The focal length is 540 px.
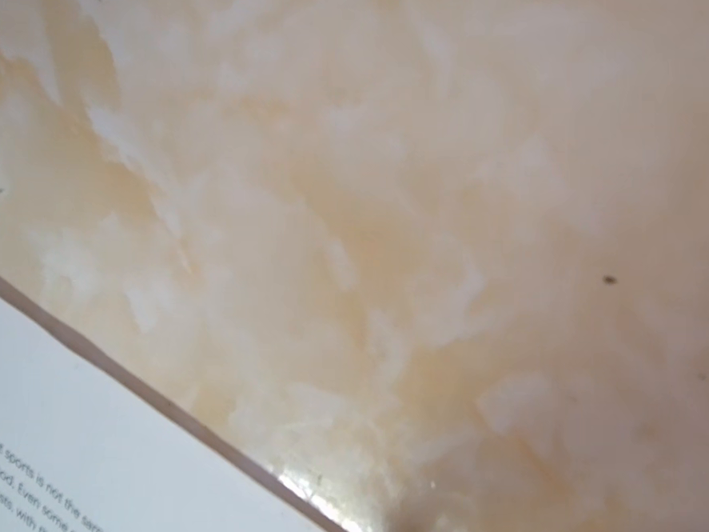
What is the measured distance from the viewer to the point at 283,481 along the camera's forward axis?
0.352 feet

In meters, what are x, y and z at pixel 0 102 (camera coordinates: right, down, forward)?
(-0.078, -0.033, 0.135)

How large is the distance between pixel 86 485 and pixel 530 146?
121 millimetres

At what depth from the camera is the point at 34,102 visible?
0.130 m

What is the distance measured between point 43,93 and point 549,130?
0.107m

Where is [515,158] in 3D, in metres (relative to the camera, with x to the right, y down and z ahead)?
(0.026, -0.015, 0.085)

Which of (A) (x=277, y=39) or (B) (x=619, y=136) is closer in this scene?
(B) (x=619, y=136)

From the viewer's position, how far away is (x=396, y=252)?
0.310 feet

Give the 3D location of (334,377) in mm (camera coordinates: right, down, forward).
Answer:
(-3, 20, 101)

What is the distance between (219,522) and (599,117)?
10.3 cm

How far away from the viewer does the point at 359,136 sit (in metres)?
0.097

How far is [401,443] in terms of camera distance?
9.6 cm

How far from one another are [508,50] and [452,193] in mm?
22

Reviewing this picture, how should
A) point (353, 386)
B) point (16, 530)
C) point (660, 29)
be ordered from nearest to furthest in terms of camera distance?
1. point (660, 29)
2. point (353, 386)
3. point (16, 530)

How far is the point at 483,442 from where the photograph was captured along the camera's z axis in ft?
0.292

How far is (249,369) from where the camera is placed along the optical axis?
0.110 meters

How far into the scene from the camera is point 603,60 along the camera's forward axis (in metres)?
0.079

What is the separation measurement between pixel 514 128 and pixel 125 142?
79mm

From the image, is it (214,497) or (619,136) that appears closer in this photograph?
(619,136)

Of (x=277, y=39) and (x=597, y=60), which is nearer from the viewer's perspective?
(x=597, y=60)

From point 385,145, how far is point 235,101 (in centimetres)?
3.1

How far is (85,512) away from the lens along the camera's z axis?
13.1cm

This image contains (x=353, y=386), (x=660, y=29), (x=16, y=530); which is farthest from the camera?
(x=16, y=530)
